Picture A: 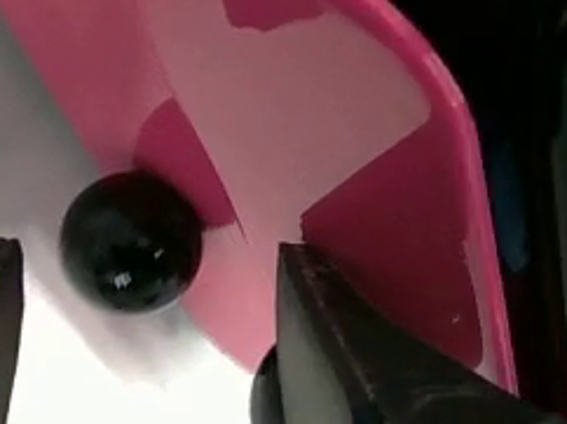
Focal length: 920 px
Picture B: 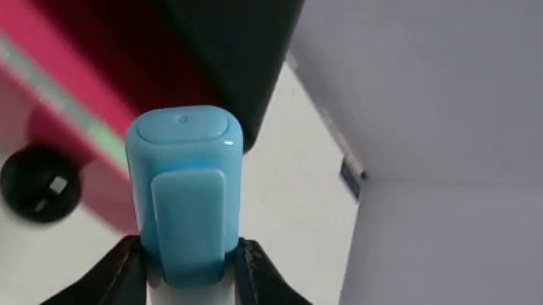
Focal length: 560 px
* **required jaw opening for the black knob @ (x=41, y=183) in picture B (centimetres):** 3
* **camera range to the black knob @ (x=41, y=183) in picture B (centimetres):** 20
